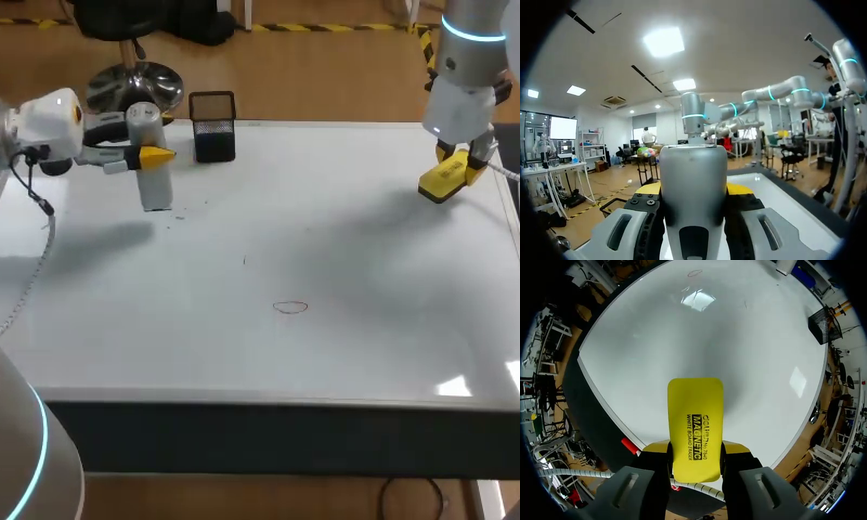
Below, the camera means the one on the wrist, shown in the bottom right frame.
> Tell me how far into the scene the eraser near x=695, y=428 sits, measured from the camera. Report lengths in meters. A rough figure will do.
0.09 m
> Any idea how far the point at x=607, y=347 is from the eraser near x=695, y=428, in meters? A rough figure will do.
0.25 m
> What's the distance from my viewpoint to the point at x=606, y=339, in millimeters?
178 mm
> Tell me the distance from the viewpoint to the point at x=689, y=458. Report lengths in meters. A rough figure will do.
0.09 m
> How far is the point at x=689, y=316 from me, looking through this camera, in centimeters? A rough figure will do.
17 cm
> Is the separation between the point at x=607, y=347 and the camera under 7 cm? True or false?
false
